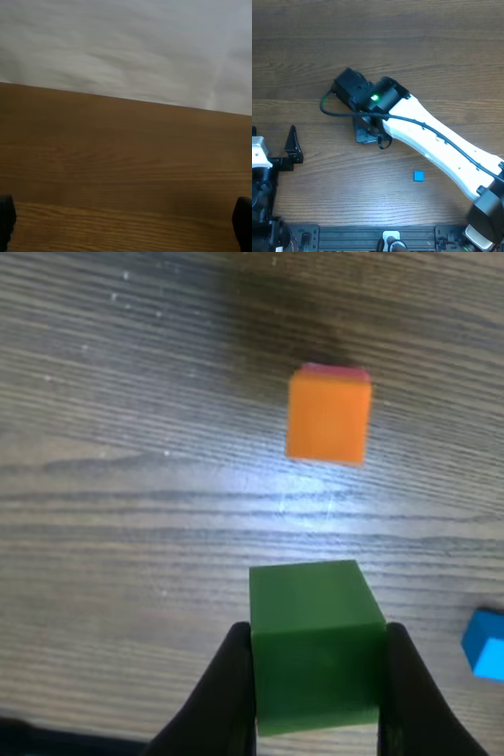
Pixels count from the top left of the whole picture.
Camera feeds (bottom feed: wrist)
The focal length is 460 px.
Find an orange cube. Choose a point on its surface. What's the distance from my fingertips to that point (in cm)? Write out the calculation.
Where the fingertips would meet: at (315, 649), depth ≈ 9.9 cm
Orange cube: at (328, 415), depth ≈ 16.4 cm
Ahead = object depth − fingertip depth = 16.4 − 9.9 = 6.5 cm
Right of the fingertips ≈ 0.5 cm
Down from the fingertips ≈ -6.4 cm
Distance = √(ahead² + right² + down²) = √(6.5² + 0.5² + (-6.4)²) = 9.1 cm
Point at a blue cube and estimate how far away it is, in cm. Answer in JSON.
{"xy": [497, 644], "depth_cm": 24.2}
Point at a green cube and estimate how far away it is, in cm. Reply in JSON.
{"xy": [314, 630], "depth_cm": 8.4}
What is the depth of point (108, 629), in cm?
27.2
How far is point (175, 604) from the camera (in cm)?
26.4
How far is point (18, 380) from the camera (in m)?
0.22
